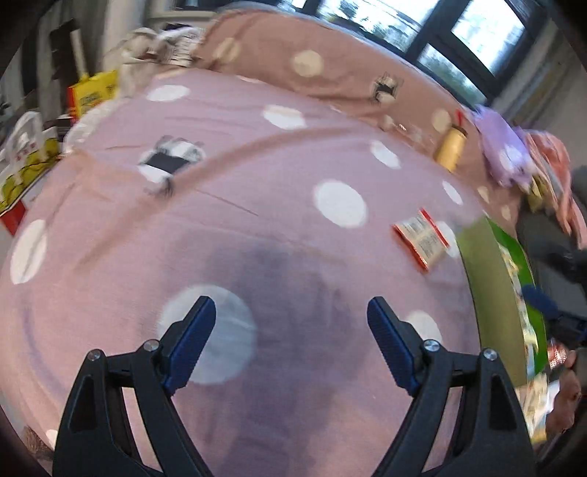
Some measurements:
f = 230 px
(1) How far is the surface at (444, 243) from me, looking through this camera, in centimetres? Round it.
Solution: About 27cm from the camera.
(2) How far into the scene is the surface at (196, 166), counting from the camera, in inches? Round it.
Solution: The surface at (196, 166) sits about 8in away.
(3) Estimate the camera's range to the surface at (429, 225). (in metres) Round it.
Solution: It's about 0.28m away.
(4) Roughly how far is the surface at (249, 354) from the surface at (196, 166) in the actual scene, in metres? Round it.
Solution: ~0.18m
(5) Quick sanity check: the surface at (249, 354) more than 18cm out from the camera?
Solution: No.
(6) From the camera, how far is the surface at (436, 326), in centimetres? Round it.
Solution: Close to 20cm.
